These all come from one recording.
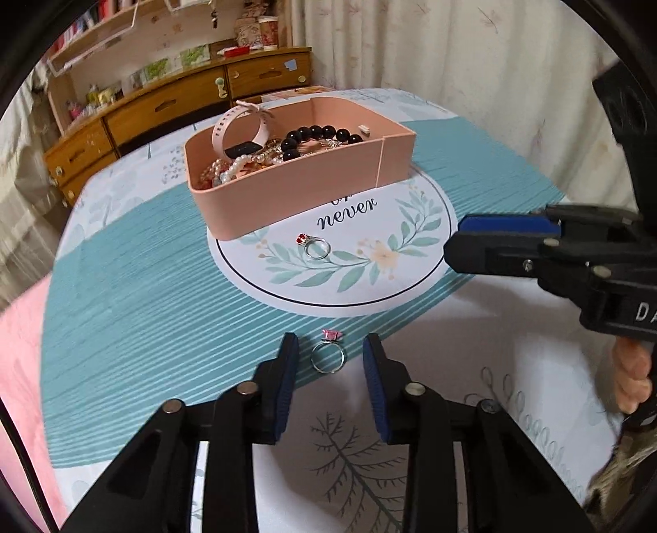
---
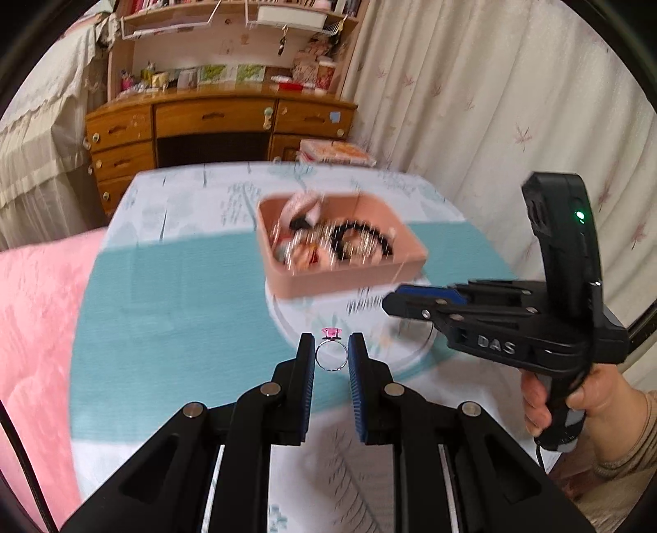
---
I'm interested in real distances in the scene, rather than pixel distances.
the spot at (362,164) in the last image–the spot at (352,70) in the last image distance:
574 millimetres
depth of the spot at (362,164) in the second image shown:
851 millimetres
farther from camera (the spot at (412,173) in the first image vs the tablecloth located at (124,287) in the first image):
the spot at (412,173) in the first image
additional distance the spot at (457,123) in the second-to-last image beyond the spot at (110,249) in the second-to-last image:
153 millimetres
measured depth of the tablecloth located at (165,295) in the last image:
220 millimetres
